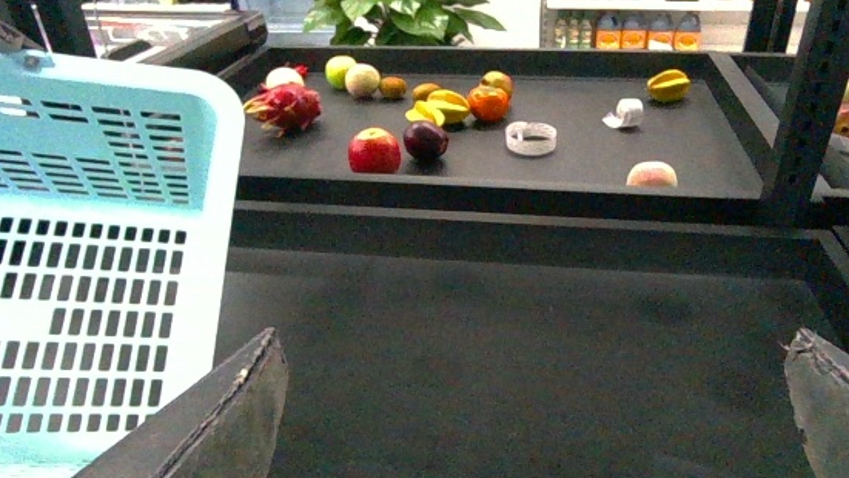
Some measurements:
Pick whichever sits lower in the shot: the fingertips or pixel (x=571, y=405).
pixel (x=571, y=405)
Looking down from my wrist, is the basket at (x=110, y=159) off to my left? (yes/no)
yes
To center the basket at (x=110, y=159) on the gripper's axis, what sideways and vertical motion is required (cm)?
left by 27.0cm and down by 12.0cm
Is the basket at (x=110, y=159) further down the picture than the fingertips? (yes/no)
no
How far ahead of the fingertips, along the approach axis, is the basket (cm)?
~31.9cm
